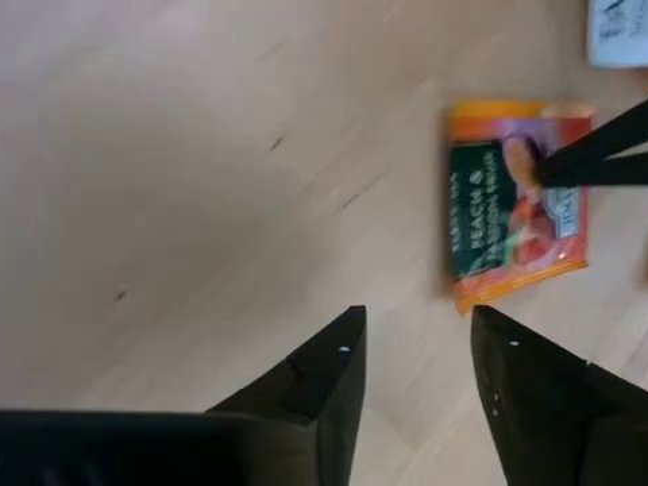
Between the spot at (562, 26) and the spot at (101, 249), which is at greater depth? spot at (562, 26)
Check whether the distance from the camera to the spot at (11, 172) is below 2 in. no
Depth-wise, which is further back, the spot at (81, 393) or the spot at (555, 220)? spot at (555, 220)
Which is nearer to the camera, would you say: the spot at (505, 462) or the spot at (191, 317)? spot at (505, 462)
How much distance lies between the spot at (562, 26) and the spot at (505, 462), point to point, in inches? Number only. 5.6
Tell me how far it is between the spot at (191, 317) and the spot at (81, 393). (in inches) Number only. 1.0
